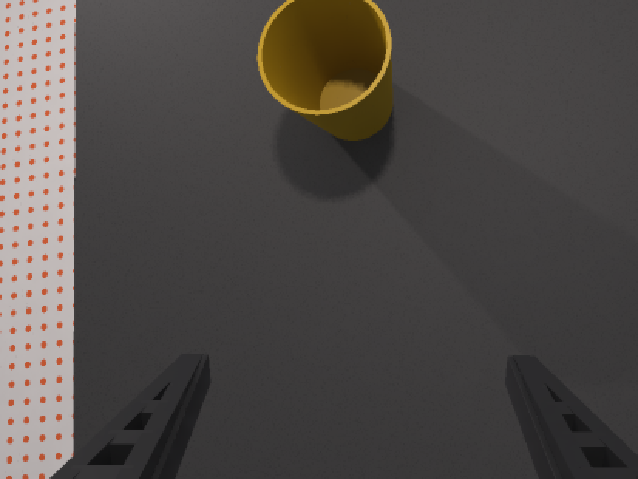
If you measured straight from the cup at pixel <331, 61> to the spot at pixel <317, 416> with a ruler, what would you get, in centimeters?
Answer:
Roughly 26.6 cm in a straight line.
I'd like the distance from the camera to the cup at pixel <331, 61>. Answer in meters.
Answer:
It's about 0.471 m away.
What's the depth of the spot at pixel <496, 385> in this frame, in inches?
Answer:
The depth is 17.1 in.
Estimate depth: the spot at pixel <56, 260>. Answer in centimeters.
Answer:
Maybe 156.7 cm.
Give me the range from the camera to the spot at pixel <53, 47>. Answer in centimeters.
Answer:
About 165.8 cm.
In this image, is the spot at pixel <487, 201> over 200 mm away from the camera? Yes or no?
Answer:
Yes.
